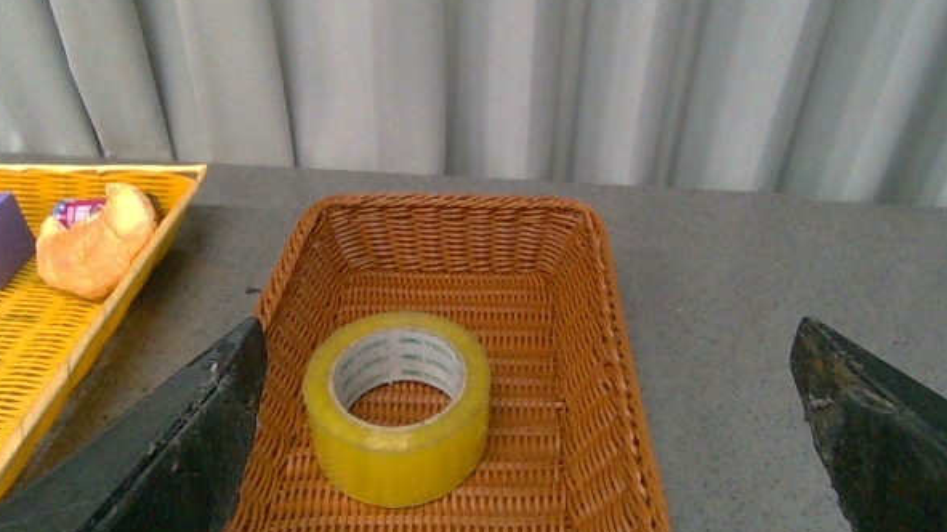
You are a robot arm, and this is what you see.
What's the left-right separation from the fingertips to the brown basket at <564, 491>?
Roughly 0.050 metres right.

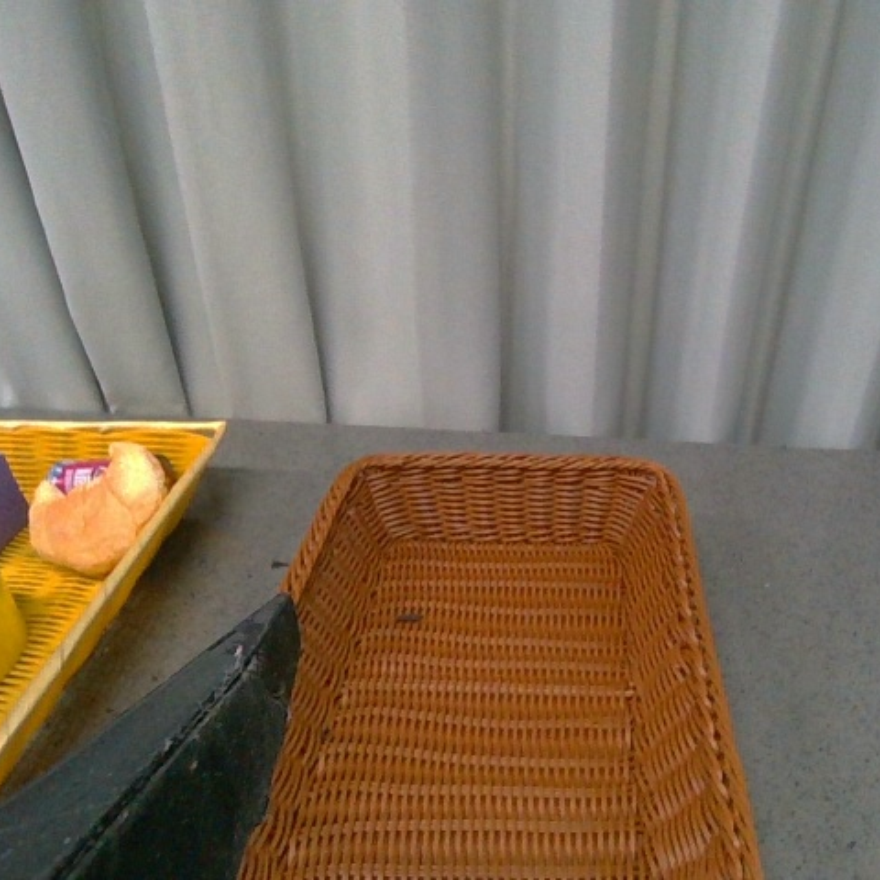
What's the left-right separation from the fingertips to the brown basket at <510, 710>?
Roughly 0.017 metres left.

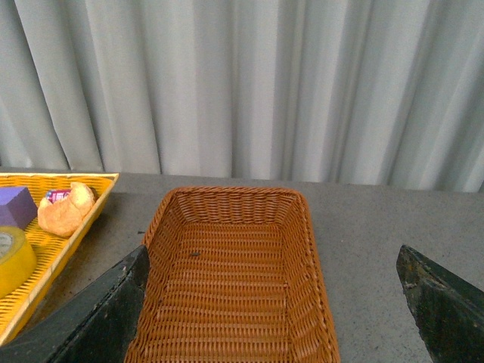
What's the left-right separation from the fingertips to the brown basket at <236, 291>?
Roughly 0.017 metres left.

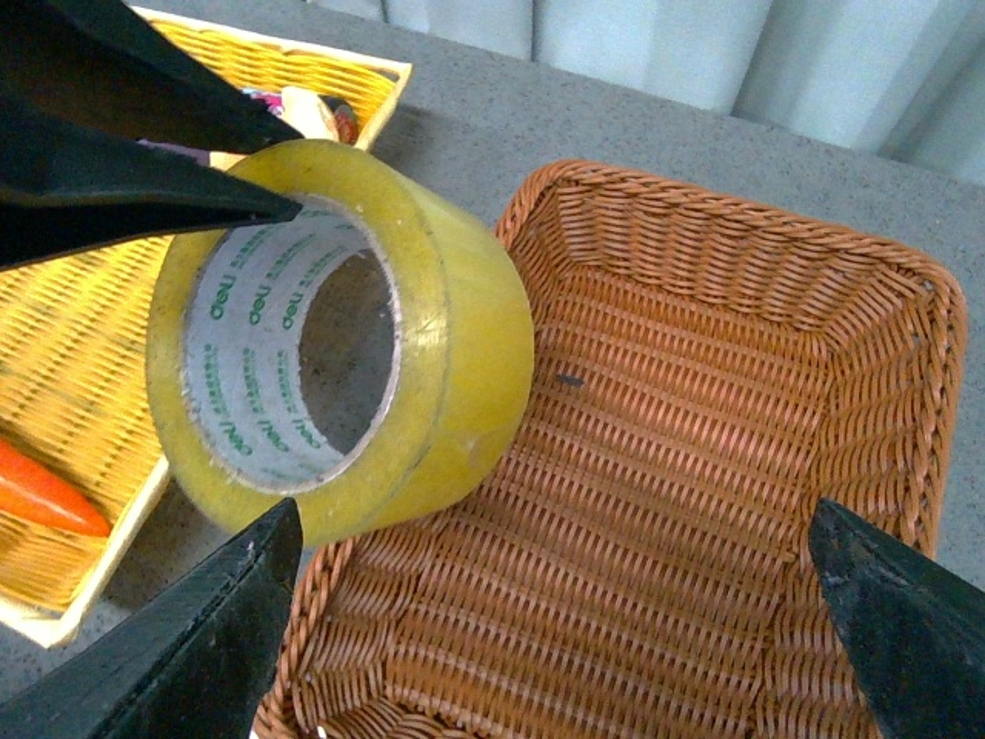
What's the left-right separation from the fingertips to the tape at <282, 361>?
Roughly 0.082 metres left.

